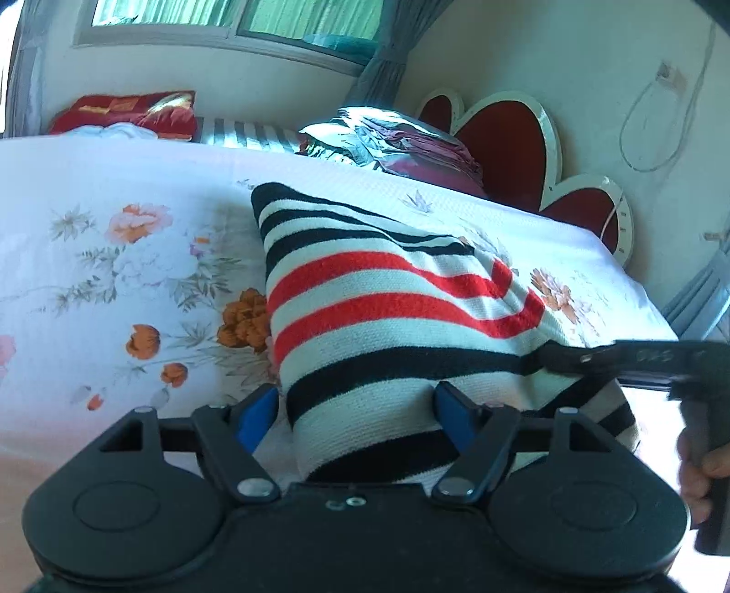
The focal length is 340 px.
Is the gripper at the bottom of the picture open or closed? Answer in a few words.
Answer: It is open.
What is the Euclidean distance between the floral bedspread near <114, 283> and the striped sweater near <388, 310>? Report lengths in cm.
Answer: 18.3
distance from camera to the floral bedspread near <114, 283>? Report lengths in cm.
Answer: 18.8
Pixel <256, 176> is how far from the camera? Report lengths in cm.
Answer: 36.2
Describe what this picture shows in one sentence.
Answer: A black gripper with blue pads is in front of a striped knitted garment on a floral-covered bed, while a hand holds another black device at the right and pillows and a heart-shaped headboard are in the background.
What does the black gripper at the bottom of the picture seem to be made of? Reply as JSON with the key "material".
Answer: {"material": "plastic"}
